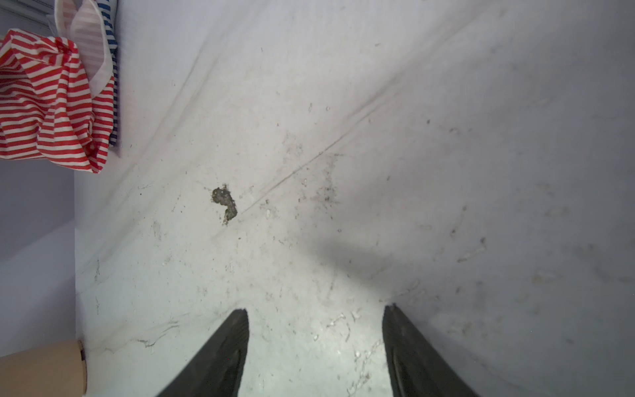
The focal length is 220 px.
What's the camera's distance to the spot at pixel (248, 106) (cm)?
14.9 cm
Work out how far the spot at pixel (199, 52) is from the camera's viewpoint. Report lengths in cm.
18.1 cm
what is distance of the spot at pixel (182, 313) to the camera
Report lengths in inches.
8.0 in
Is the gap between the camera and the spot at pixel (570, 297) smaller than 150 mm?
yes
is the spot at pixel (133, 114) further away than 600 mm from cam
no
